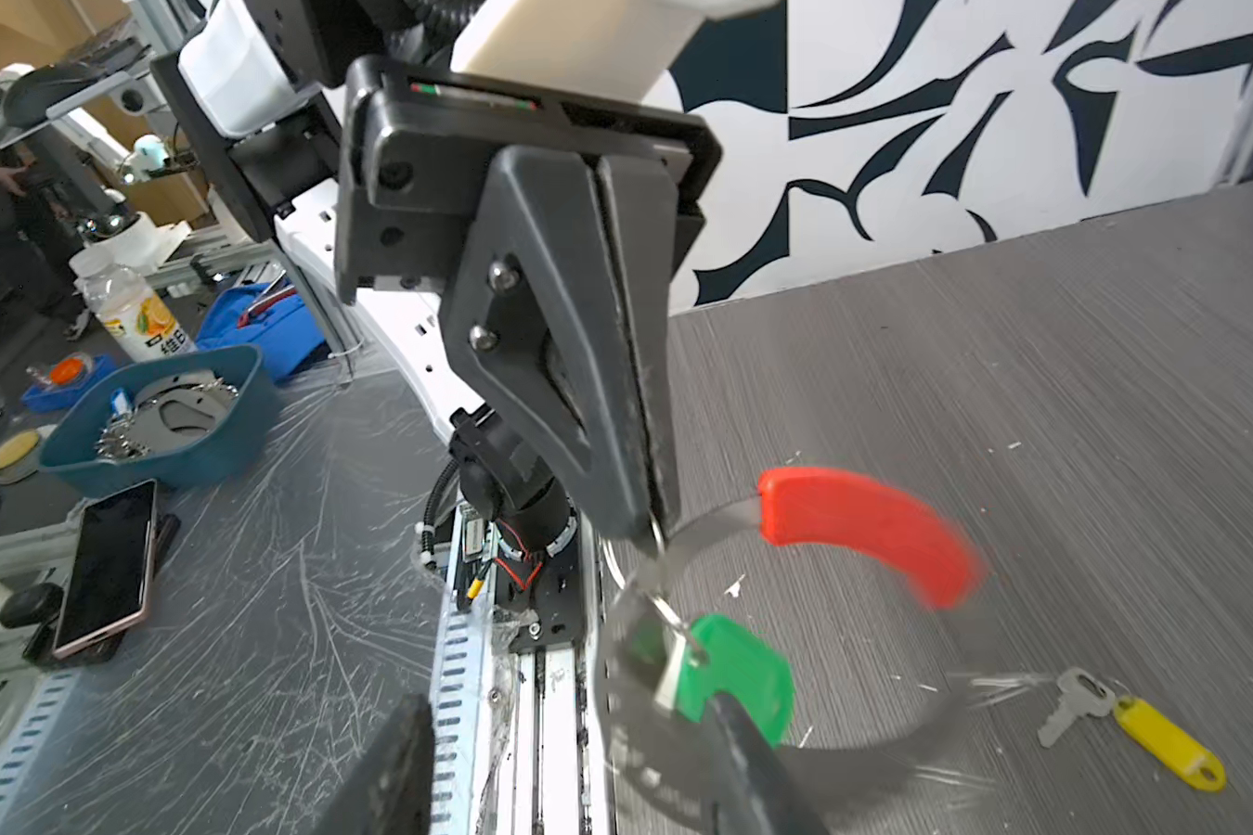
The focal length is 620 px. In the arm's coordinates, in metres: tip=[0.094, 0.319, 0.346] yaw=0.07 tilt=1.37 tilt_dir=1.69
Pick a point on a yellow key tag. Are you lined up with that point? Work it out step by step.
Yellow key tag: pixel (1169, 742)
Going straight down, the gripper lands: below the image
Offset right in the image ≈ 0.255 m
Offset up in the image ≈ 0.097 m
Image right, in the arm's axes = (cos(yaw), sin(yaw)) = (cos(0.07), sin(0.07)) = (0.998, 0.070)
Image up, in the arm's axes = (-sin(yaw), cos(yaw)) = (-0.070, 0.998)
Move = offset right × image right + offset up × image up = 0.255 × (0.998, 0.070) + 0.097 × (-0.070, 0.998) = (0.248, 0.115) m
New position = tip + move = (0.094, 0.319) + (0.248, 0.115) = (0.342, 0.434) m
Length of the move = √(0.248² + 0.115²) = 0.273 m
Lined up (within 0.02 m)? 0.273 ≥ 0.02, so no
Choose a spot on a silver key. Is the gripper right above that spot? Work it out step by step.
Silver key: pixel (1075, 699)
Going straight down, the gripper lands: below the image
Offset right in the image ≈ 0.224 m
Offset up in the image ≈ 0.124 m
Image right, in the arm's axes = (cos(yaw), sin(yaw)) = (cos(0.07), sin(0.07)) = (0.998, 0.070)
Image up, in the arm's axes = (-sin(yaw), cos(yaw)) = (-0.070, 0.998)
Move = offset right × image right + offset up × image up = 0.224 × (0.998, 0.070) + 0.124 × (-0.070, 0.998) = (0.215, 0.139) m
New position = tip + move = (0.094, 0.319) + (0.215, 0.139) = (0.309, 0.458) m
Length of the move = √(0.215² + 0.139²) = 0.256 m
Lined up (within 0.02 m)? 0.256 ≥ 0.02, so no
